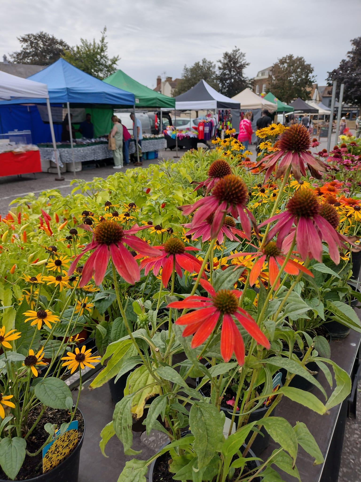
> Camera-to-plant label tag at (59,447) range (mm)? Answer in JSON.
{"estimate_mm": 604}
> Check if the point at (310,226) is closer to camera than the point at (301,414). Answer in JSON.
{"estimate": true}
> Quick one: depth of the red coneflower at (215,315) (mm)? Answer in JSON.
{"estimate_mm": 522}
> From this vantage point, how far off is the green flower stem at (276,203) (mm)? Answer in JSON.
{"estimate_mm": 558}
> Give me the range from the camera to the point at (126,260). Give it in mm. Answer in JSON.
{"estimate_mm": 531}
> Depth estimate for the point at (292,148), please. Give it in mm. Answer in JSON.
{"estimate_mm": 573}
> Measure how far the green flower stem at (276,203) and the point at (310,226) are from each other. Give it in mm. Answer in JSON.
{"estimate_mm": 50}
